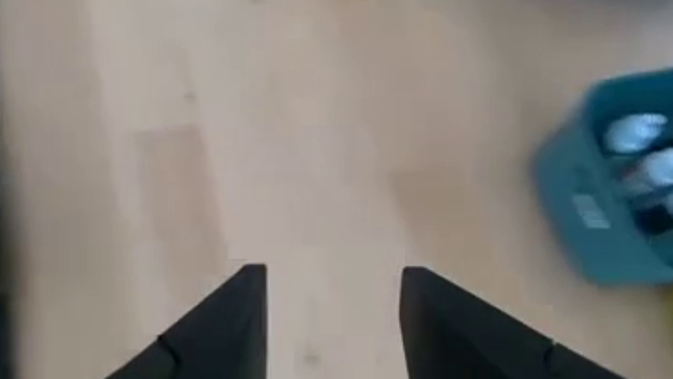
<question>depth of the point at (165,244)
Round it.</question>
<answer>Approximately 28 cm.</answer>
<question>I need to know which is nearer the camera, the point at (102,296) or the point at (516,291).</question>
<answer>I'd say the point at (102,296).</answer>
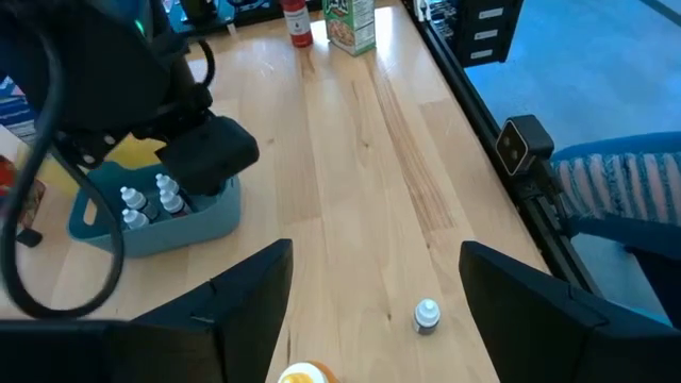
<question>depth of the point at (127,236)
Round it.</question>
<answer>Approximately 31 cm.</answer>
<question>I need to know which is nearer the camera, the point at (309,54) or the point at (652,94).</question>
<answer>I'd say the point at (309,54).</answer>
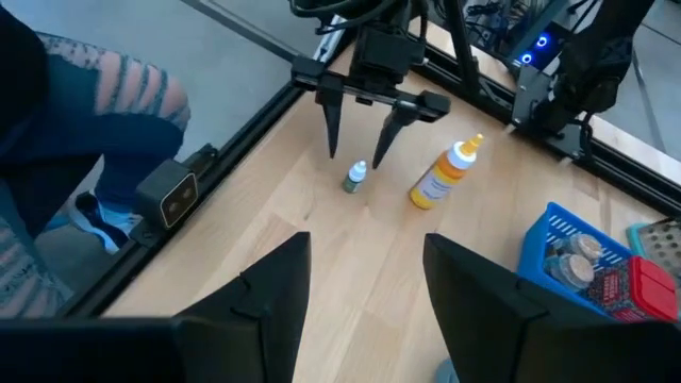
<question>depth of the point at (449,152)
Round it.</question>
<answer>Approximately 37 cm.</answer>
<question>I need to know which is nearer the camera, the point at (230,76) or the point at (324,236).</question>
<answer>I'd say the point at (324,236).</answer>
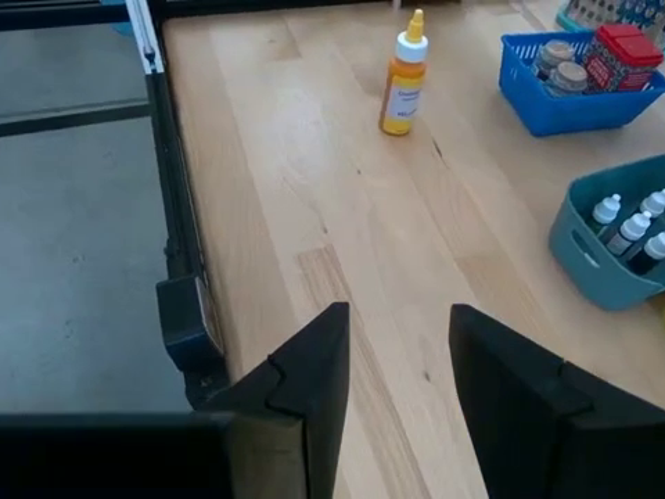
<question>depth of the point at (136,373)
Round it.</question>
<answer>Approximately 114 cm.</answer>
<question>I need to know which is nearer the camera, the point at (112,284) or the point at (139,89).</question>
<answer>I'd say the point at (112,284).</answer>
